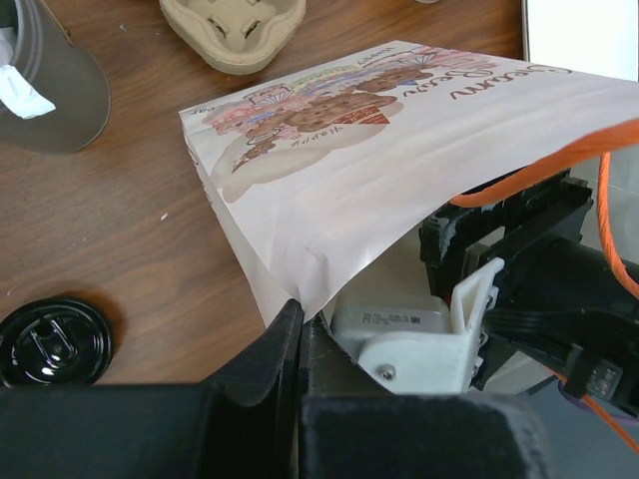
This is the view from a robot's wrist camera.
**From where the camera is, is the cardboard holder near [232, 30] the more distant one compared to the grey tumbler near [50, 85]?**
yes

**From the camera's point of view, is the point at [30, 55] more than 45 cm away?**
no

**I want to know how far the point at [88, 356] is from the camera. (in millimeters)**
345

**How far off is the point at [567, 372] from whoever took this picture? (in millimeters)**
154

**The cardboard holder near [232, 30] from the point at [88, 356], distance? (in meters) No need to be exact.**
0.32

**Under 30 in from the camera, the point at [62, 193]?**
yes

